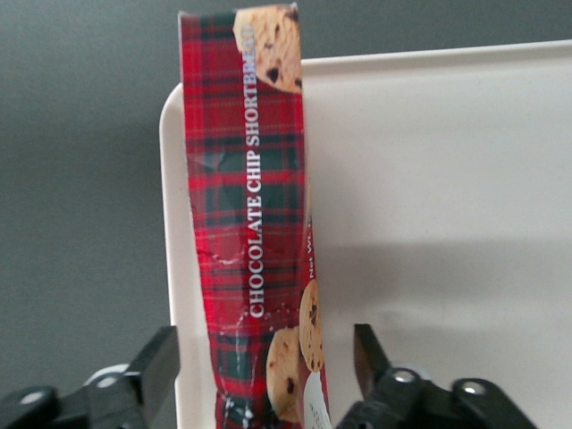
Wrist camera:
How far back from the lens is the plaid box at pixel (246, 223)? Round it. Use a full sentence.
Seen from the camera, the plaid box at pixel (246, 223) lies at a depth of 11 cm.

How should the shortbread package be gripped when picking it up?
Grip it gently across its narrow width so the cookies inside don't get crushed.

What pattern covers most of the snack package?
It is covered in a red and dark green plaid pattern.

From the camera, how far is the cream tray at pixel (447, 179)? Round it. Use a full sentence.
The depth at the cream tray at pixel (447, 179) is 19 cm.

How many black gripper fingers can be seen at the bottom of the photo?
Two black gripper fingers can be seen.

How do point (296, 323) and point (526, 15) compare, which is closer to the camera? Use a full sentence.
Looking at point (296, 323) and point (526, 15), what sits nearer the lens is point (296, 323).

